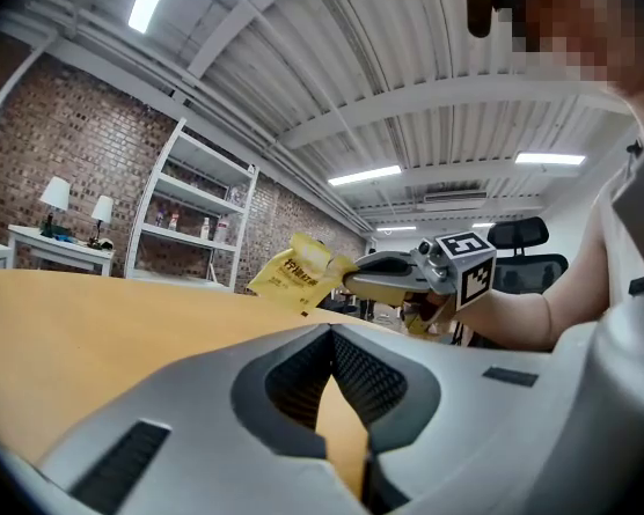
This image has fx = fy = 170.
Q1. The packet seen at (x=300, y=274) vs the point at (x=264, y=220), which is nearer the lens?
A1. packet seen at (x=300, y=274)

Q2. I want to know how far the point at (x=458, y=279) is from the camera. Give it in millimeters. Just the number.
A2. 160

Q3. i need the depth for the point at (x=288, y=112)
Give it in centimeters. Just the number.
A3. 187.1

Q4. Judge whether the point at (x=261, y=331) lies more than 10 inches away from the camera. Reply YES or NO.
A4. YES

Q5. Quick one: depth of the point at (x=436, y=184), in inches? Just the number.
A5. 124.2

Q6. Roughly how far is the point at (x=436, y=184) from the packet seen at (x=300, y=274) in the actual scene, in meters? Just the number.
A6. 4.162

